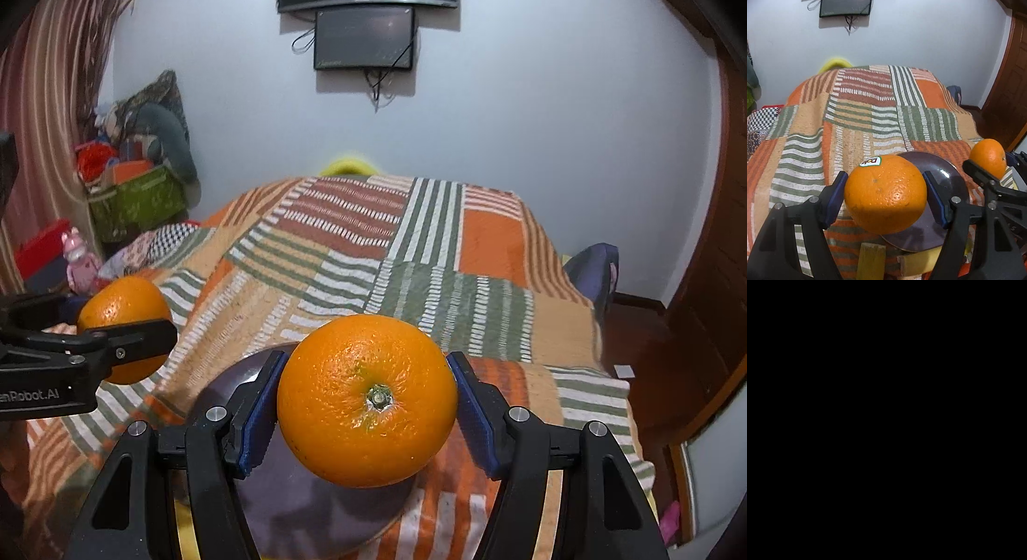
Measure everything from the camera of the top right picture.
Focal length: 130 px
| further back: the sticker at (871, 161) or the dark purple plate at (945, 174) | The dark purple plate |
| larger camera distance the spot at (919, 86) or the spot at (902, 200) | The spot at (919, 86) |
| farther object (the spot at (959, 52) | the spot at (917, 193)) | The spot at (959, 52) |
